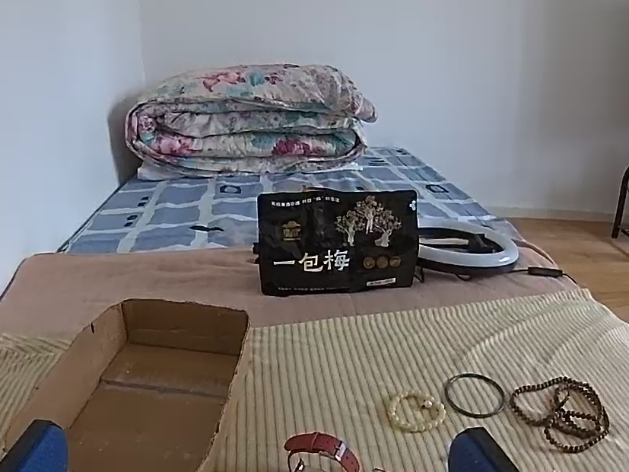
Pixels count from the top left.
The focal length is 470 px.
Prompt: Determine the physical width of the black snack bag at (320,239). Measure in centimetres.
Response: About 14.9 cm

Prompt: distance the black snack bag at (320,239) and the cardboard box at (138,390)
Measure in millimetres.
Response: About 334 mm

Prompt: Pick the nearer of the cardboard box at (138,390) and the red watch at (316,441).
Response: The red watch

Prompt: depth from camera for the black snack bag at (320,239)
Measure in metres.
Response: About 0.663 m

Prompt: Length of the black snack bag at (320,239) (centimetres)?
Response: About 23.8 cm

